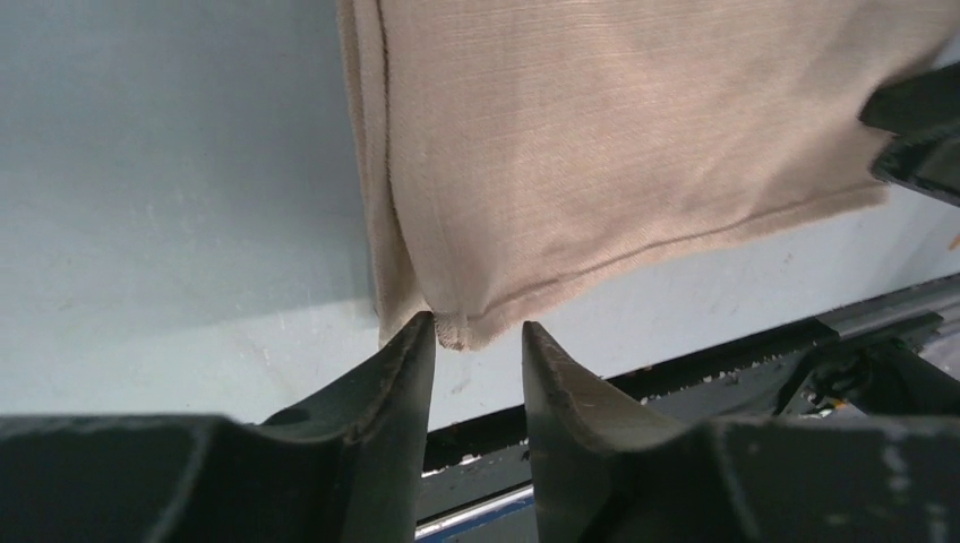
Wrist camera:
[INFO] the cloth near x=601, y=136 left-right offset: 40 mm to the right
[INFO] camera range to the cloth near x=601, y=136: 154 mm
